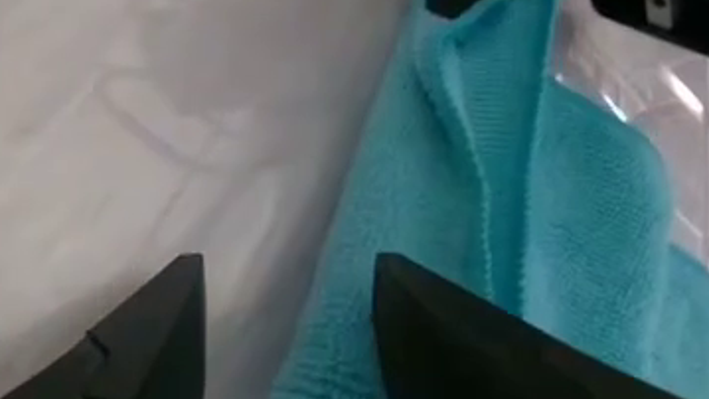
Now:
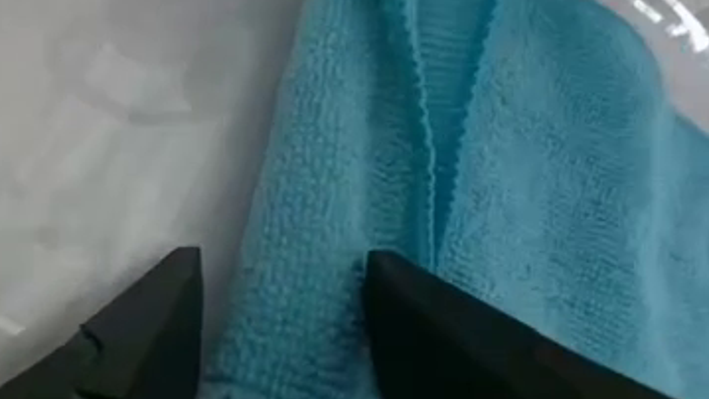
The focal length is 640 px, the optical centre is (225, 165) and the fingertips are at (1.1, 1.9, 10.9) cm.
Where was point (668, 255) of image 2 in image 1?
[653, 353]
